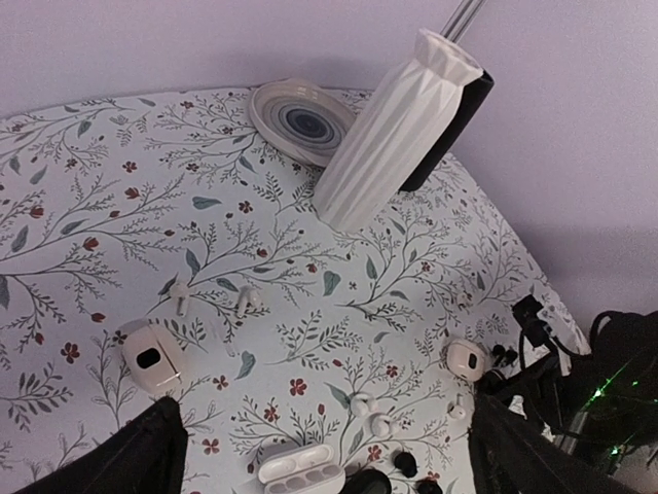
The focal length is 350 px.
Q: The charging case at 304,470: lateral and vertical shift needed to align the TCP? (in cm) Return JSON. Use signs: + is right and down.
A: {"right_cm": -1.7, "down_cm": 17.9}
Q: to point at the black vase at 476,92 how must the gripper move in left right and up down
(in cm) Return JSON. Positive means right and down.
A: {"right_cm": 18.8, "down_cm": -9.2}
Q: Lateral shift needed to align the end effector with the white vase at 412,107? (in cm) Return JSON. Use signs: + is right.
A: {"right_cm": 7.5}
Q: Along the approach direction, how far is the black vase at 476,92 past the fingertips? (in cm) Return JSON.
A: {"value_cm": 37.0}
